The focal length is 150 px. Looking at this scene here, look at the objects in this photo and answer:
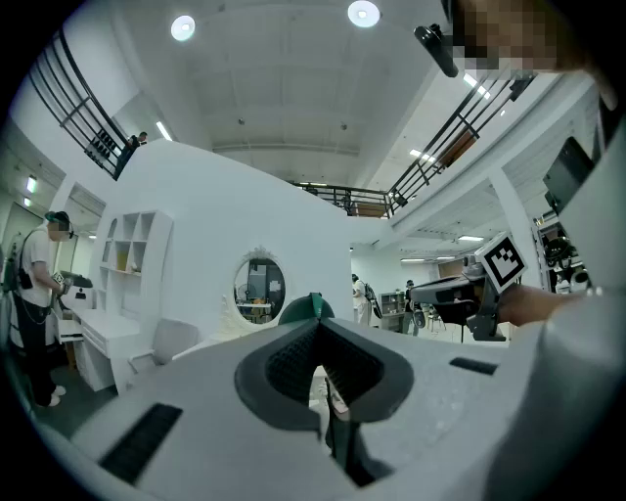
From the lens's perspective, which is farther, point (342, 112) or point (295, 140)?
point (295, 140)

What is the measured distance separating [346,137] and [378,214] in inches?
110.01

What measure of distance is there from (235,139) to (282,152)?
1.662 metres

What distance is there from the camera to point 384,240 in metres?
3.839

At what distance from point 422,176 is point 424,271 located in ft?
13.539

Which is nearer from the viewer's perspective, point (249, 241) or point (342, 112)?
point (249, 241)

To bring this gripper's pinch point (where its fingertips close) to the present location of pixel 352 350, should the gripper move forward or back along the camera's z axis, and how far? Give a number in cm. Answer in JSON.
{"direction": "back", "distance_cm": 3.8}

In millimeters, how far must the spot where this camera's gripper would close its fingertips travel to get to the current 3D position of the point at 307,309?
16

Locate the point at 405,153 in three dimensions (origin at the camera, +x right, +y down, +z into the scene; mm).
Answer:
(3162, -3359, 4250)

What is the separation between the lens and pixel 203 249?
3.898 feet

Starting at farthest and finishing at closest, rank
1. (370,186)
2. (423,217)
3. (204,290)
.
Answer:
(370,186) → (423,217) → (204,290)

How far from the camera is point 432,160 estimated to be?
2.447m

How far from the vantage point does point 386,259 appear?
4576mm

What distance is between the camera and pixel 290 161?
5.024 meters

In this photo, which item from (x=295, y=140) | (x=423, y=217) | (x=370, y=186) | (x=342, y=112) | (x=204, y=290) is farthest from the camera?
(x=370, y=186)

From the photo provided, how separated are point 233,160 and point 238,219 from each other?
851mm

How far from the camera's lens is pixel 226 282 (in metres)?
1.110

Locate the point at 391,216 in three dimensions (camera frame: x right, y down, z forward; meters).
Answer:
(1.908, -0.781, 3.464)

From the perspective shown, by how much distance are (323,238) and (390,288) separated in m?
3.992

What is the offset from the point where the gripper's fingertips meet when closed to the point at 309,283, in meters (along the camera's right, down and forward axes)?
(-0.066, 0.256, 1.139)

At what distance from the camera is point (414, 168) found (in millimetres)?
2778

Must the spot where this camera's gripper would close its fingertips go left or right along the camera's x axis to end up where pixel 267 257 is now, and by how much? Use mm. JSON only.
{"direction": "left", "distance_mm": 423}

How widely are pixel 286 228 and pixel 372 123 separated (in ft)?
15.086

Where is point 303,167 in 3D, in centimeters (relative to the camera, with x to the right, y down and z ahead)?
(-49.0, -309.8, 530.9)

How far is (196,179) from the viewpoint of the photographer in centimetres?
137.0

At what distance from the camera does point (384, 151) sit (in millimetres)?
3827

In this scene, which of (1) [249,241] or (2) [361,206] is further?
(2) [361,206]
